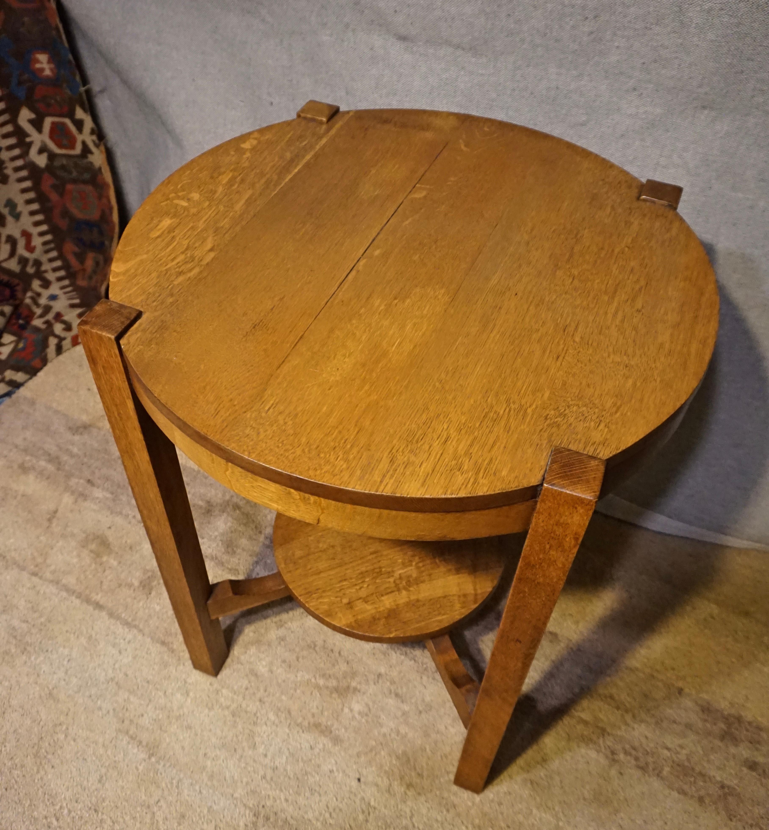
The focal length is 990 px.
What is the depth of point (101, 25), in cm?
188.9
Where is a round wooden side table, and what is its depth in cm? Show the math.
Position in the image: (399, 370)
Opposite edges: (115, 435), (717, 295)
Span in pixels = √((717 − 115)² + (435 − 295)²) = 618 px
Physical span ≈ 76.6 cm
Depth = focal length × physical span / span in pixels = 990 × 76.6 / 618 = 122.7 cm
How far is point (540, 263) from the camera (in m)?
1.27
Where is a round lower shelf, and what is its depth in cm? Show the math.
Position in the image: (385, 579)
Opposite edges: (279, 569), (491, 589)
Span in pixels = √((491 − 279)² + (589 − 569)²) = 213 px
Physical span ≈ 33.4 cm
Depth = focal length × physical span / span in pixels = 990 × 33.4 / 213 = 155.2 cm
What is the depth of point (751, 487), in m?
1.75
